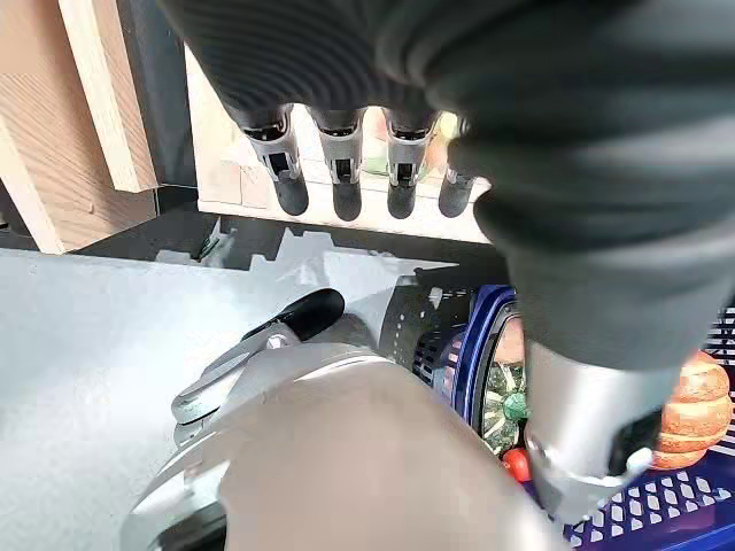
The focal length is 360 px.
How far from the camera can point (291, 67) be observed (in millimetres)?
63

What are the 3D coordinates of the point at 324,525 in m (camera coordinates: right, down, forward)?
(-0.012, 0.053, 0.083)

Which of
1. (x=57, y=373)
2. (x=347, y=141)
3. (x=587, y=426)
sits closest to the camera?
(x=587, y=426)

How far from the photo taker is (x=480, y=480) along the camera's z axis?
97mm

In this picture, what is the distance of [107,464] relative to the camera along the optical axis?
600mm

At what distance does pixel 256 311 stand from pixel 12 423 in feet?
1.380

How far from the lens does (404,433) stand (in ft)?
0.352

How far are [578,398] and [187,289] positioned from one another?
0.625 metres

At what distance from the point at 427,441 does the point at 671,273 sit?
80 millimetres

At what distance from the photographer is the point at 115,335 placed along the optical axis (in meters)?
0.578

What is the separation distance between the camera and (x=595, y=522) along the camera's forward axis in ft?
1.492

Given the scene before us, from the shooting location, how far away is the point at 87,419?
23.17 inches

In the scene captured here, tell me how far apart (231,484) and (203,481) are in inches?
0.56

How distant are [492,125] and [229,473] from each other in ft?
0.372

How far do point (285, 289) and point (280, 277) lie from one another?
2.3 centimetres

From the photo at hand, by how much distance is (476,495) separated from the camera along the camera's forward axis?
92mm

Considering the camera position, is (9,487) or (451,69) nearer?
(451,69)

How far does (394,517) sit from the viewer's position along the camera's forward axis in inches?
3.37

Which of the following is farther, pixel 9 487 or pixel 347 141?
pixel 9 487

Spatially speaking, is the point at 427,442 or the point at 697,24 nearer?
the point at 697,24

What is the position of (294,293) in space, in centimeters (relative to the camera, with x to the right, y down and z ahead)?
(-13.7, -0.4, 61.2)

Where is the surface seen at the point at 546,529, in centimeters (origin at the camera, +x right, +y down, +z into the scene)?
(4.2, 5.7, 8.8)

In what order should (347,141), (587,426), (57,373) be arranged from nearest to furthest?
(587,426), (347,141), (57,373)
